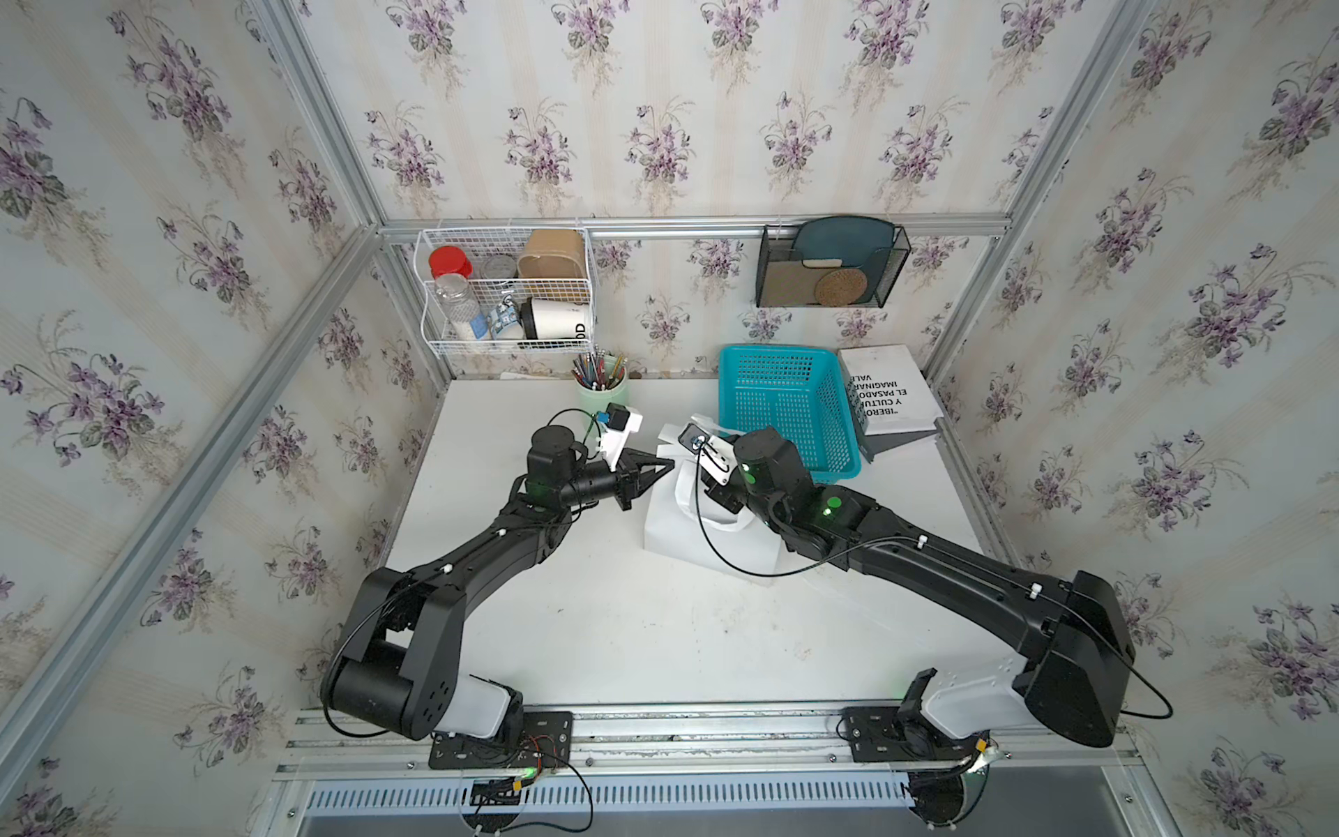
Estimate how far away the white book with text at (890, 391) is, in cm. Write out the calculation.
Actual span ~ 20.6 cm
Edge pixels: (873, 350), (908, 432)
Apparent span = sqrt((908 - 873)**2 + (432 - 350)**2) = 89 px
Focal length ~ 510 px
Distance from the camera = focal length * actual span / apparent span = 510 * 20.6 / 89 = 118.0 cm
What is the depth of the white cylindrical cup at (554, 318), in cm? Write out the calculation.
Actual span ~ 12.8 cm
Edge pixels: (518, 318), (589, 318)
Apparent span = 589 - 518 = 71 px
Distance from the camera = focal length * actual span / apparent span = 510 * 12.8 / 71 = 91.9 cm
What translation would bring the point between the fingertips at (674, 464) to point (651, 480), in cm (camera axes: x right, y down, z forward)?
-3.4, 2.4, -1.7
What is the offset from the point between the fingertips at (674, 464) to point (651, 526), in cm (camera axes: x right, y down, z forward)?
-3.8, 11.0, 6.4
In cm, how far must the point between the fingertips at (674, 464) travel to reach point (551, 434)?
20.6
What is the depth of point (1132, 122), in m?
0.749
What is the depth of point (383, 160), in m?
0.886
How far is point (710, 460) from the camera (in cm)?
63.1
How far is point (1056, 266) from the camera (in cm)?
87.6
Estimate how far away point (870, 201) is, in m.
0.969
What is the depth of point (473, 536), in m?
0.574
